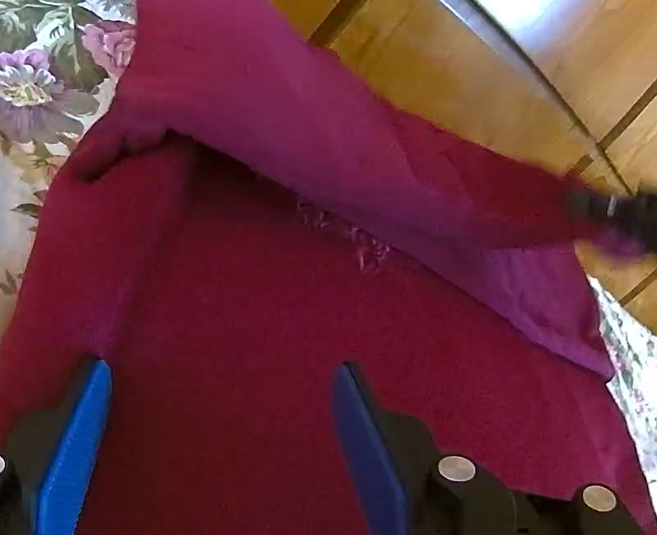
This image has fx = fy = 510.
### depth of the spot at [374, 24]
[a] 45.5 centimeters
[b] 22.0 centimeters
a

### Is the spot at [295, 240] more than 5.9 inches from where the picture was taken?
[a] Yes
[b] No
a

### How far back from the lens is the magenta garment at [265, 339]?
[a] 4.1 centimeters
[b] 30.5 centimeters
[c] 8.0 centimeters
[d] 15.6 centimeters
d

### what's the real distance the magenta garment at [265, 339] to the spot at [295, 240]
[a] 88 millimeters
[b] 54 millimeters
b

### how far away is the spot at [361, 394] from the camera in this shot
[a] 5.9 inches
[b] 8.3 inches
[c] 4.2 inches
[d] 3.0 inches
c

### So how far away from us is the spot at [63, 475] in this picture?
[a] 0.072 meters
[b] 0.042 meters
a

